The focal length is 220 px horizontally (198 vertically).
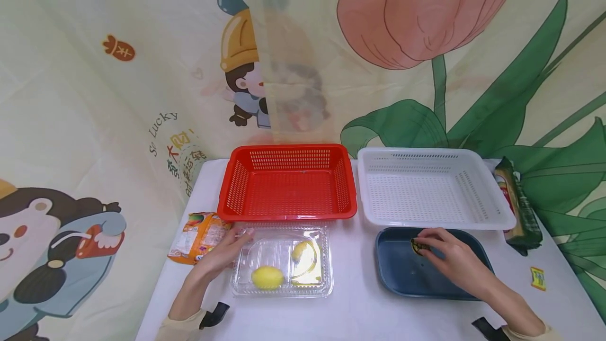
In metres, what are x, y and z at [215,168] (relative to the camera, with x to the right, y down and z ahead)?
(-0.306, -0.009, 0.765)

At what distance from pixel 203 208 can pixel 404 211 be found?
1.922ft

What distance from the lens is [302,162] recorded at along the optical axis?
735 millimetres

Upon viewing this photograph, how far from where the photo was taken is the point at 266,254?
58.2cm

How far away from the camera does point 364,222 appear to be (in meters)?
0.630

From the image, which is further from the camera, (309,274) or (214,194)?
(214,194)

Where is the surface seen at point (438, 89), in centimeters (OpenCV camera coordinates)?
(32.0, -21.5, 53.0)

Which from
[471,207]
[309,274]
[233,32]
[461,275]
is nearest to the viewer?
[461,275]

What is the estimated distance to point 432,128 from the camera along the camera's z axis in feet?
2.137

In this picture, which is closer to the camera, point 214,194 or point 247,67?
point 247,67

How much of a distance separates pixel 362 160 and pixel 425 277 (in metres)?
0.354

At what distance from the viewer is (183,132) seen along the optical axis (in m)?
0.747

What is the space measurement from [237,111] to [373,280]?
59.7 cm

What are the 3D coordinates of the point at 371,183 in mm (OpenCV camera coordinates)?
(215, 44, 707)

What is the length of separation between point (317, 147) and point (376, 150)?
0.585 feet

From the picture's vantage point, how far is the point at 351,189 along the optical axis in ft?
1.913

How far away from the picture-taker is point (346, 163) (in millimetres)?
635

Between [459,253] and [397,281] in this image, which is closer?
[459,253]

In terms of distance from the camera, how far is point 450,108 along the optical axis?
1.933 feet

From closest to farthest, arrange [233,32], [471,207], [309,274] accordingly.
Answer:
1. [233,32]
2. [309,274]
3. [471,207]

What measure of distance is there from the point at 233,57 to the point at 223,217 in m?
0.413

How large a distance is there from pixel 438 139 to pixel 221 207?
0.664m

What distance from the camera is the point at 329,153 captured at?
0.703 meters
